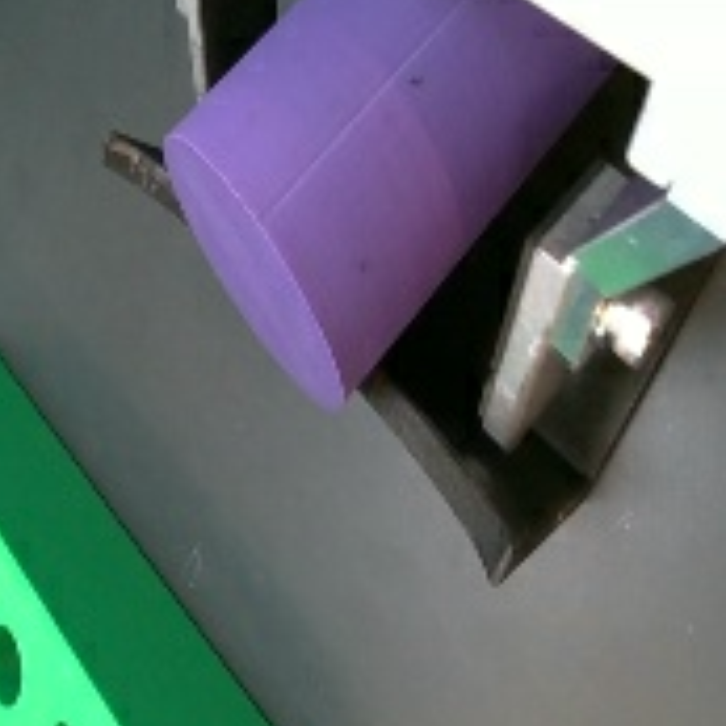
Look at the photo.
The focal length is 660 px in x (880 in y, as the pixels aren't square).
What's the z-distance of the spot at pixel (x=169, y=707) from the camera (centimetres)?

About 20.9cm from the camera.

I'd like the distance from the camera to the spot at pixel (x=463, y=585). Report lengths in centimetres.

Looks like 19.5cm.

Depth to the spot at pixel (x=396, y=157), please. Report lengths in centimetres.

I'd estimate 10.9cm.

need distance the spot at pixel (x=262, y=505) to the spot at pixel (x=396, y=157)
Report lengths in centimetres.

Roughly 14.2cm.

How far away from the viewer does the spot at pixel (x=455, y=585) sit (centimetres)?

Approximately 19.6cm.

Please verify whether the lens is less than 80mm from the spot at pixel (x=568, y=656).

No.

